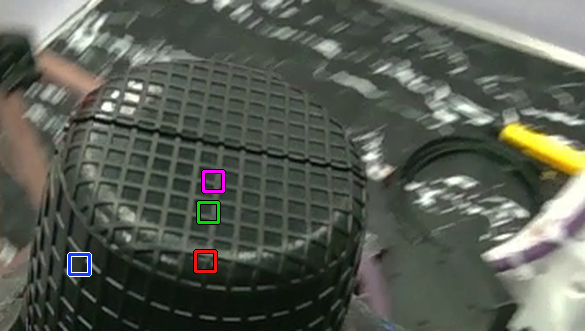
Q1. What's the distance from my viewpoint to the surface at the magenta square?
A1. approximately 3.3 in

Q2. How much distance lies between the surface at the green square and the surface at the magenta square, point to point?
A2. approximately 0.2 in

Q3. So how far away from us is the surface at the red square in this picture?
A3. approximately 3.0 in

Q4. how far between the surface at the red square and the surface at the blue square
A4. approximately 0.6 in

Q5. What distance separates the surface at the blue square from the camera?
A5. approximately 3.1 in

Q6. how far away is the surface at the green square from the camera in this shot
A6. approximately 3.2 in

